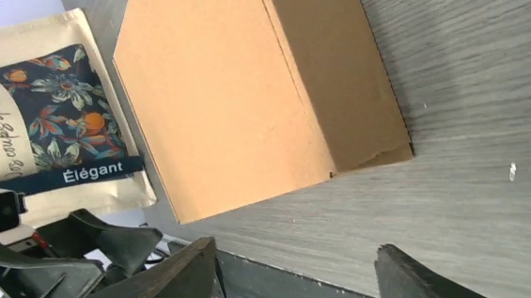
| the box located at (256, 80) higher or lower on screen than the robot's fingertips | Higher |
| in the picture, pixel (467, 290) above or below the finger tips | Below |
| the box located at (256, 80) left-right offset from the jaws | Left by 2.1 cm |
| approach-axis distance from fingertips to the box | 8.7 cm |
